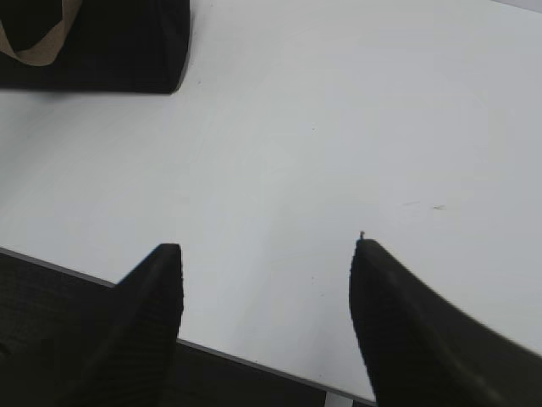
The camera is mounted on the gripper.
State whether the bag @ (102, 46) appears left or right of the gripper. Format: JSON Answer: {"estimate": "left"}
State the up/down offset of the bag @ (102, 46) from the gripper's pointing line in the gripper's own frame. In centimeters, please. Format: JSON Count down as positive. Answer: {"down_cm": -3.1}
